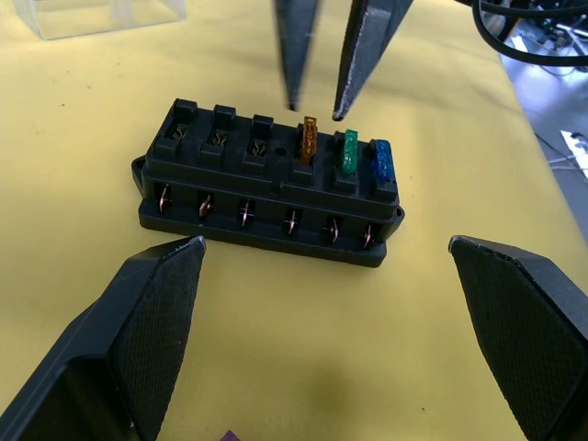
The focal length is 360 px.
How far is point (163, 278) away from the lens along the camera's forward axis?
7.4cm

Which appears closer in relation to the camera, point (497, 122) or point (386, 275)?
point (386, 275)

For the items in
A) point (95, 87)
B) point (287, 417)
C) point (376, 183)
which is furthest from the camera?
point (95, 87)

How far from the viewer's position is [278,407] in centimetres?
10.5

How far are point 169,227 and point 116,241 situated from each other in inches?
0.77

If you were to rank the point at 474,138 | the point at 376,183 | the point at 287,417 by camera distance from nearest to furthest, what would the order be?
the point at 287,417 → the point at 376,183 → the point at 474,138

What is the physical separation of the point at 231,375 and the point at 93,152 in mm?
113

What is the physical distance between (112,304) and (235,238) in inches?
2.95

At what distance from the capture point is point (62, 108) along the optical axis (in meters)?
0.168

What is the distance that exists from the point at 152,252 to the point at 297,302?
0.209ft

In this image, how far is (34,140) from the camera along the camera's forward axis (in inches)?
5.98

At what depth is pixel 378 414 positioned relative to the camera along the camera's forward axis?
4.25 inches

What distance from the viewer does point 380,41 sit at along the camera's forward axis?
106 millimetres

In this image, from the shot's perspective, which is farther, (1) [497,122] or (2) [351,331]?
(1) [497,122]

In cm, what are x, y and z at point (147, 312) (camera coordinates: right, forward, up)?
(-2.7, 6.6, -1.7)

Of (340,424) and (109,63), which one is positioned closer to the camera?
(340,424)

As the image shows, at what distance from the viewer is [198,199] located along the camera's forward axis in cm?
13.2

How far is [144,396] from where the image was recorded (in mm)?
65

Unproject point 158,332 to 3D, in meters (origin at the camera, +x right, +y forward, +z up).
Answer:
(-0.027, 0.071, -0.022)

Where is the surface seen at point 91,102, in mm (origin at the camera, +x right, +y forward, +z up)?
(-100, 175, 57)

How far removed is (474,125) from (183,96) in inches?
7.26

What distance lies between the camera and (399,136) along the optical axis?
208 mm

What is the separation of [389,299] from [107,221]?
11.1 cm
